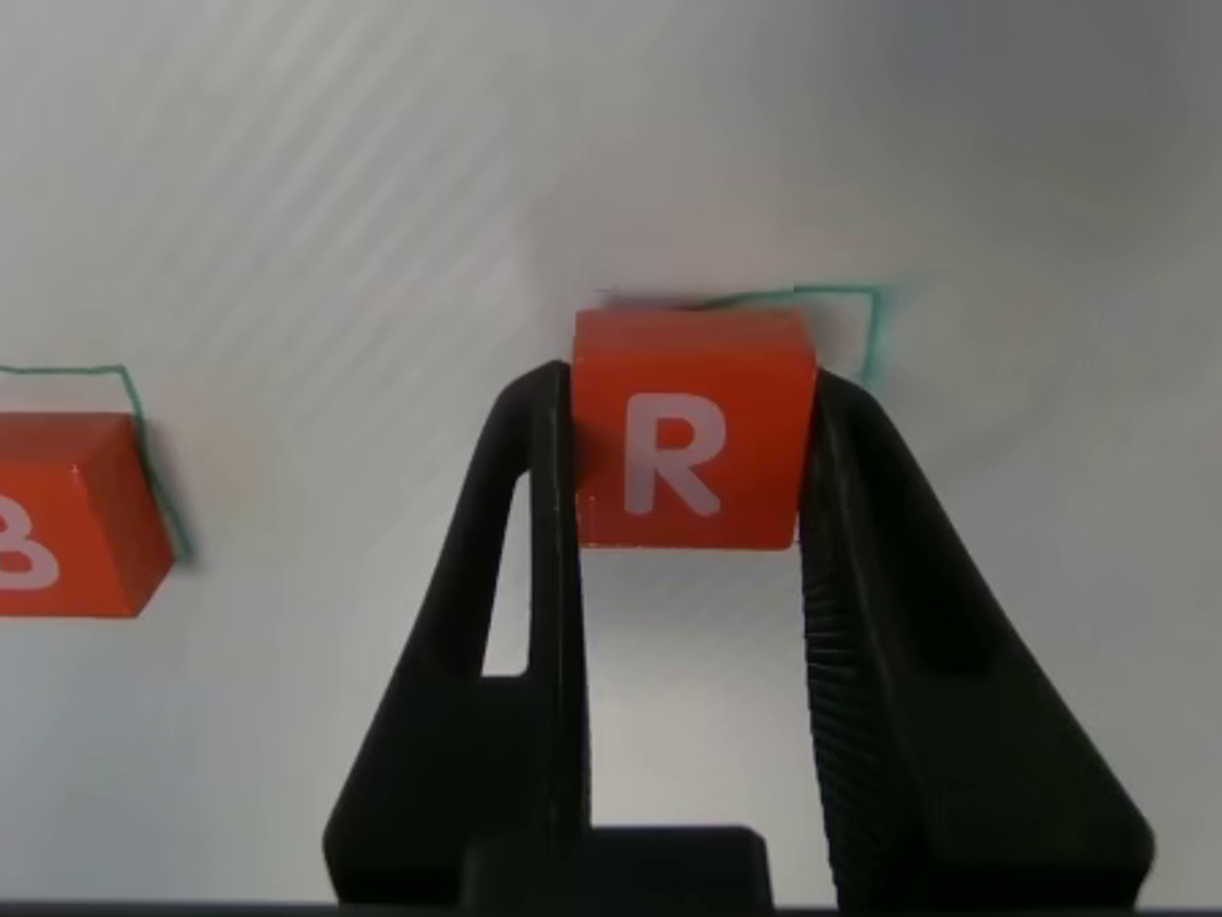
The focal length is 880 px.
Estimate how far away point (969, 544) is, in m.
0.144
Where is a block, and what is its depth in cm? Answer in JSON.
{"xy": [23, 492], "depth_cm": 12.5}
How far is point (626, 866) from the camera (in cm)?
6.0
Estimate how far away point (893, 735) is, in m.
0.072
